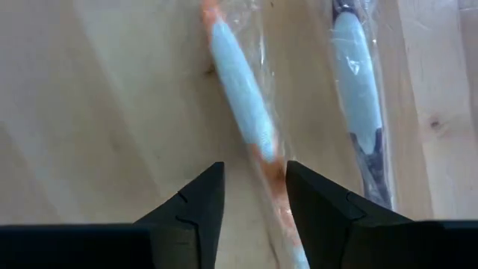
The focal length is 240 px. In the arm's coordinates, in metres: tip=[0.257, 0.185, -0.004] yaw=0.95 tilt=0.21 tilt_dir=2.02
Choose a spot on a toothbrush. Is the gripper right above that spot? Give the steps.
Toothbrush: pixel (354, 66)
Where the gripper would land: (261, 173)
Gap right in the image ~ 0.036 m
Gap up in the image ~ 0.047 m
Image right, in the arm's axes = (cos(yaw), sin(yaw)) = (cos(0.95), sin(0.95)) = (0.582, 0.813)
Image up, in the arm's axes = (-sin(yaw), cos(yaw)) = (-0.813, 0.582)
Move = gap right * image right + gap up * image up = 0.036 * (0.582, 0.813) + 0.047 * (-0.813, 0.582) = (-0.017, 0.057) m
New position = tip + move = (0.257, 0.185) + (-0.017, 0.057) = (0.240, 0.242) m
Length of the move = sqrt((-0.017)**2 + 0.057**2) = 0.059 m
Lined up (within 0.02 m)? 0.059 >= 0.02, so no
